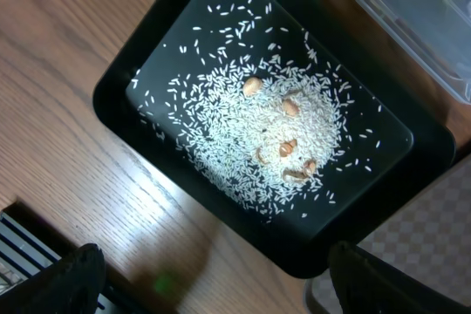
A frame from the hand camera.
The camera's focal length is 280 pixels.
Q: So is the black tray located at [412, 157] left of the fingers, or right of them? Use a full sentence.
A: From the hand's current position, the black tray located at [412, 157] is to the right.
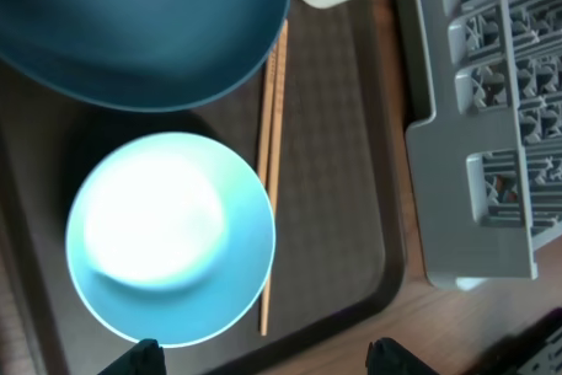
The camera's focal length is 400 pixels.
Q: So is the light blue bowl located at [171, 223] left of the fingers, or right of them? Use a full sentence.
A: From the hand's current position, the light blue bowl located at [171, 223] is to the left.
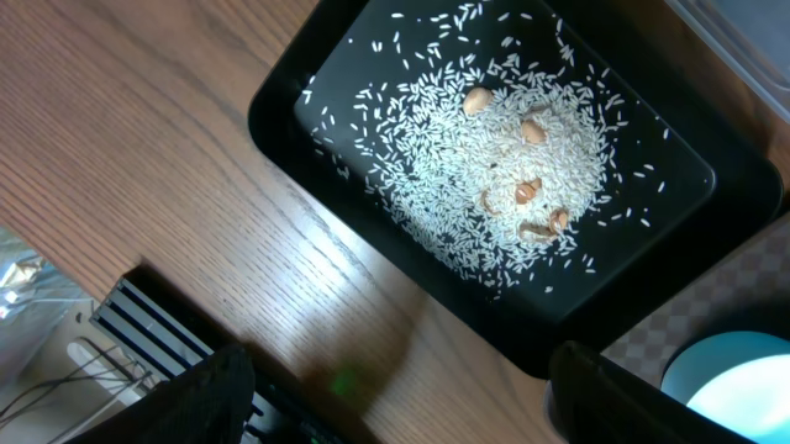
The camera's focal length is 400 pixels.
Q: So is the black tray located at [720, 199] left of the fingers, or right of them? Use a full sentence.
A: From the hand's current position, the black tray located at [720, 199] is to the right.
